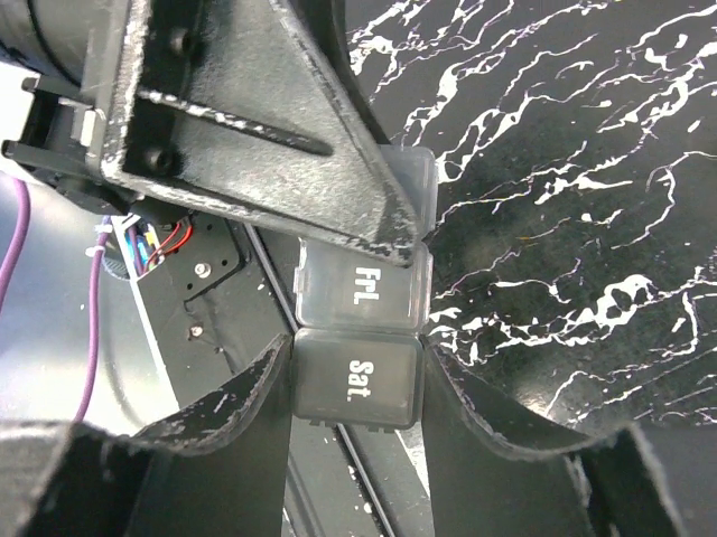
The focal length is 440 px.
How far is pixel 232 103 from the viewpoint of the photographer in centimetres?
11.6

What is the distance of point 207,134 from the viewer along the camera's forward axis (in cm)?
11.7

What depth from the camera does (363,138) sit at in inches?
4.37

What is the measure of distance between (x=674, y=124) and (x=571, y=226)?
0.100 meters

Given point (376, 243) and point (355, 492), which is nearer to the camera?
point (376, 243)

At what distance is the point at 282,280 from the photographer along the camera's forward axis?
1.247 ft

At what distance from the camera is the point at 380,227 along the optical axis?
11.3 cm

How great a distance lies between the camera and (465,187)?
34.3cm

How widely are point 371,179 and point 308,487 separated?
289mm

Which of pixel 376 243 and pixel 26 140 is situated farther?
pixel 26 140

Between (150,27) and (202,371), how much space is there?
320 mm

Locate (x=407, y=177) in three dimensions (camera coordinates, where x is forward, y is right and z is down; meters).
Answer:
(0.121, 0.012, -0.026)

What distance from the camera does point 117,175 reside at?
0.108 m

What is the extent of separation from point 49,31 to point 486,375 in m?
0.293

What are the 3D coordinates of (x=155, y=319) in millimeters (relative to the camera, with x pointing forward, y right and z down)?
(403, -192, 43)

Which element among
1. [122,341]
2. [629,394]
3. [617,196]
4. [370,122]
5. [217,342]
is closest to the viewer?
[370,122]

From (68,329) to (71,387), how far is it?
0.058 metres

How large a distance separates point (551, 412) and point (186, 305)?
31.0cm

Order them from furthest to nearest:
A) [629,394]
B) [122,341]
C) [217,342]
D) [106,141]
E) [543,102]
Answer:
[122,341] → [217,342] → [543,102] → [629,394] → [106,141]

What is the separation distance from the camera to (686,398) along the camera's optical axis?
27.0cm

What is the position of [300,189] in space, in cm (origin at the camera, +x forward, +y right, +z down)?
(11.6, -1.6, -2.2)

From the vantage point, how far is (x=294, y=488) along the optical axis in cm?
33.2

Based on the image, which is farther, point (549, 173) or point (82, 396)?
point (82, 396)
